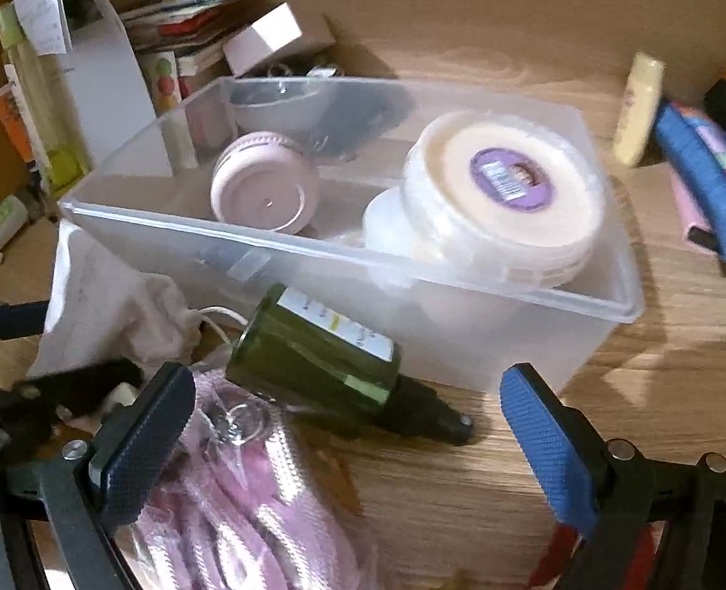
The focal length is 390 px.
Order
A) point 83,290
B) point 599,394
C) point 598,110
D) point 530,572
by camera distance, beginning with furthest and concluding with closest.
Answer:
point 598,110, point 599,394, point 83,290, point 530,572

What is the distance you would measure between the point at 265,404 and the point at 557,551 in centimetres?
12.7

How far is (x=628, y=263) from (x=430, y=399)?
8.7 centimetres

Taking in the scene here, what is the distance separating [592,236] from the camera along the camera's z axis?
0.101 meters

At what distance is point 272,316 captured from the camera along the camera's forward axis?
12.0cm

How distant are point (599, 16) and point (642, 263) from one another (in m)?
0.218

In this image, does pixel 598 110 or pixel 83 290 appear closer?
pixel 83 290

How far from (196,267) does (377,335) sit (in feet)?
0.272

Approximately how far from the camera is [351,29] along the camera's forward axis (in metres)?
0.292

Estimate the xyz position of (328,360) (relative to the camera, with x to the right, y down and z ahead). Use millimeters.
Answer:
(-11, 21, 122)

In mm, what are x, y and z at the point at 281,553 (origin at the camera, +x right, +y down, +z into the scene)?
(-26, 87, 107)

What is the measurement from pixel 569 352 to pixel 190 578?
158mm

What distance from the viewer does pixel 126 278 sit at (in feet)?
0.450

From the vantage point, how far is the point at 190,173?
0.805 ft

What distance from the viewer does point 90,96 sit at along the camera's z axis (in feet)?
0.833

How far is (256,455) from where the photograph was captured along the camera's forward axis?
12.7 centimetres

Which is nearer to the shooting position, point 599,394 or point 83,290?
point 83,290

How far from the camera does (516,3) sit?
0.786 feet

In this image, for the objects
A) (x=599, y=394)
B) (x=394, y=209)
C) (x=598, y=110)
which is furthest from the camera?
(x=598, y=110)

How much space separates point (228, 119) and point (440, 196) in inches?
9.27

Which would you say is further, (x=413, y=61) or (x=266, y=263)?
(x=413, y=61)

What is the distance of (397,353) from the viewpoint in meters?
0.133

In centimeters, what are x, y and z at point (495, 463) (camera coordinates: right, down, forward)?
(5.4, 6.9, 14.2)
